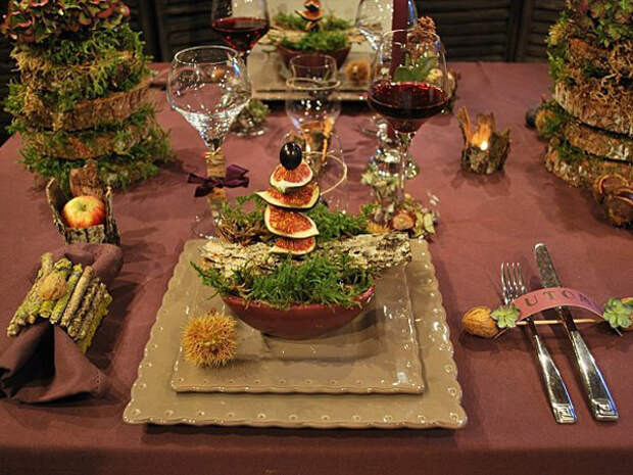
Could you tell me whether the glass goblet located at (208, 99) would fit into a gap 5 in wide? Yes.
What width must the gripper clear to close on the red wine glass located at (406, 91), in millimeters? I'd estimate 87 mm.
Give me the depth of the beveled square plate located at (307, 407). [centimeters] Maybe 85 cm.
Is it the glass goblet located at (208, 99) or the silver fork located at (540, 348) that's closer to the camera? The silver fork sits closer.
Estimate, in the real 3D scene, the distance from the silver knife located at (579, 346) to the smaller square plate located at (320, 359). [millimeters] Somewhere around 249 mm.
